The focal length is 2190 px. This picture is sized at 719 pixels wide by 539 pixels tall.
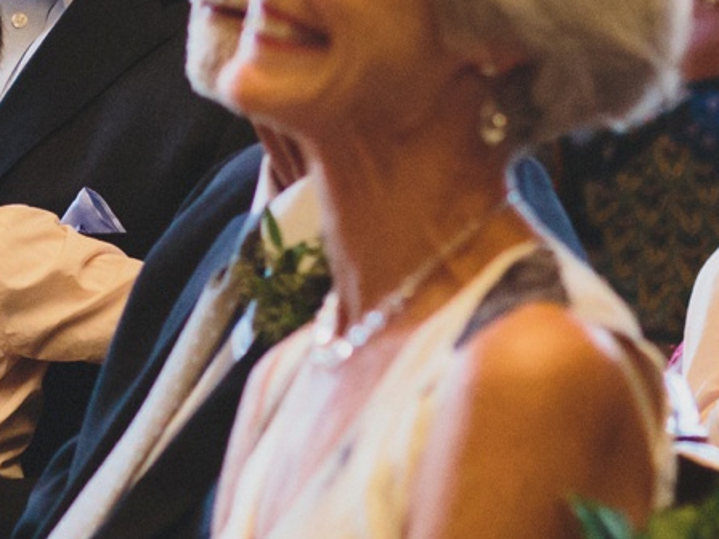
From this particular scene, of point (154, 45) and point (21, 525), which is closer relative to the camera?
point (21, 525)

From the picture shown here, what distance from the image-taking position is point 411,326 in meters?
1.85

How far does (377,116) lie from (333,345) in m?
0.23

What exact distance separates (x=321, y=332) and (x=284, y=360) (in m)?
0.08

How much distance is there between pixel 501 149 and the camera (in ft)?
6.17

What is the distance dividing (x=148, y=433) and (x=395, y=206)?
500mm

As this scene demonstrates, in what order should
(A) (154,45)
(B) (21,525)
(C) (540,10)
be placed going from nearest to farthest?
1. (C) (540,10)
2. (B) (21,525)
3. (A) (154,45)

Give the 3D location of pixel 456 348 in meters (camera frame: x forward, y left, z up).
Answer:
(1.76, -0.08, -0.06)

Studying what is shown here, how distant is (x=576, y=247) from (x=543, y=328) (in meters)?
0.64

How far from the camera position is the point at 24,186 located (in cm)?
291

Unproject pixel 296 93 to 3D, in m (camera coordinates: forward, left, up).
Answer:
(1.80, 0.05, 0.14)

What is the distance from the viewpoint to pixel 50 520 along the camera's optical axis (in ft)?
7.68

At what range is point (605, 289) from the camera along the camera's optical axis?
6.00ft

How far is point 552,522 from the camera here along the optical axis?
5.31 ft

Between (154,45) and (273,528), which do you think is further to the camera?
(154,45)

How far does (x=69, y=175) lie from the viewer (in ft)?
9.45

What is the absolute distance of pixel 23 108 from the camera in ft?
9.71

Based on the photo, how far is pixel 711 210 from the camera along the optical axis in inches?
149

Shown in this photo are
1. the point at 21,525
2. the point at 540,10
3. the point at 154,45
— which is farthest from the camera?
the point at 154,45

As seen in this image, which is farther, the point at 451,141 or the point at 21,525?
the point at 21,525

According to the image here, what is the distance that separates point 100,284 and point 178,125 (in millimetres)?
254

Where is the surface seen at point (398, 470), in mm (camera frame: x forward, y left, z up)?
(1725, -31, -159)

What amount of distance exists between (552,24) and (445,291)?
25 cm
